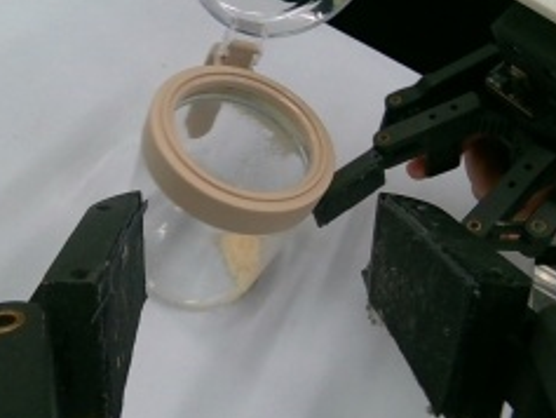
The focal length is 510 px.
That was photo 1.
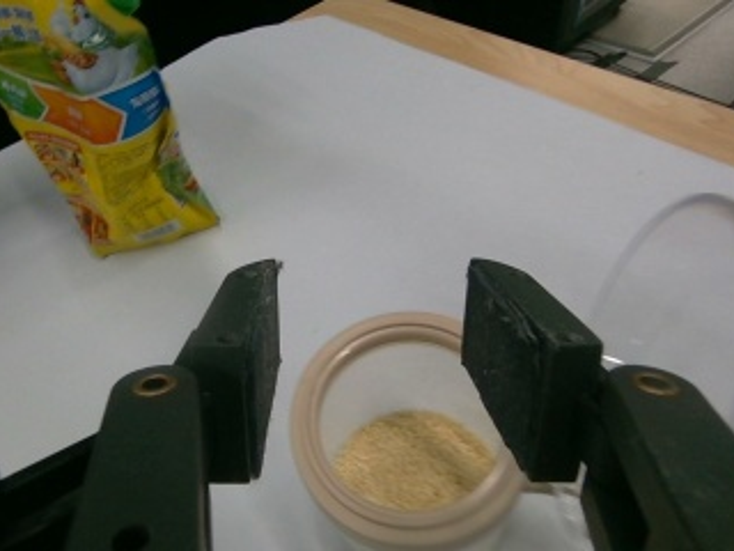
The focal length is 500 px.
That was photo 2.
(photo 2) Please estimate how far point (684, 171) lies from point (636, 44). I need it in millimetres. around 1598 millimeters
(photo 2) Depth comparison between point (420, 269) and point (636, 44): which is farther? point (636, 44)
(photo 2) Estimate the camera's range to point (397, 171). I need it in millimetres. around 379 millimeters
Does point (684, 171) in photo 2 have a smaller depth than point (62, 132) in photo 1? no
